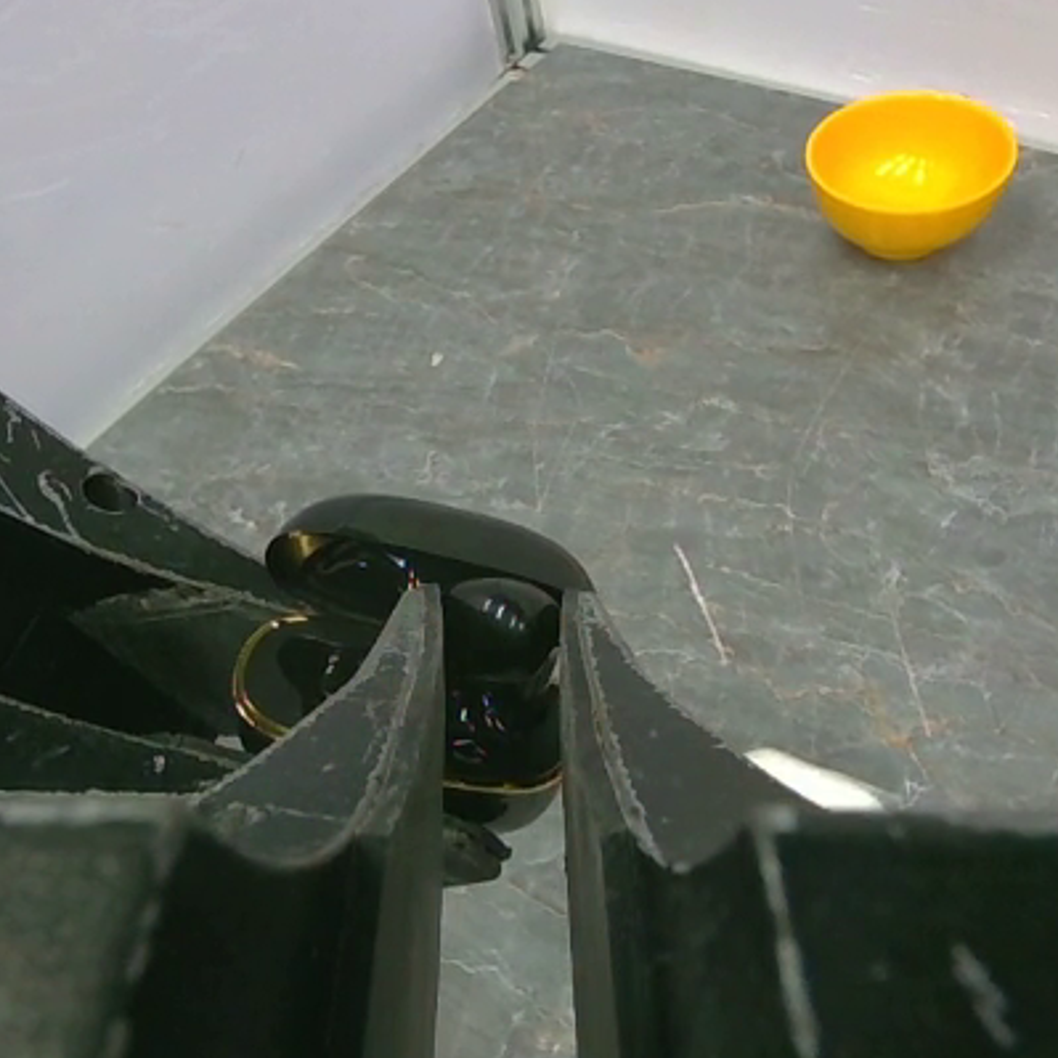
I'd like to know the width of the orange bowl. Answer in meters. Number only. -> 0.113
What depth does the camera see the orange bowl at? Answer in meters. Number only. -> 0.610
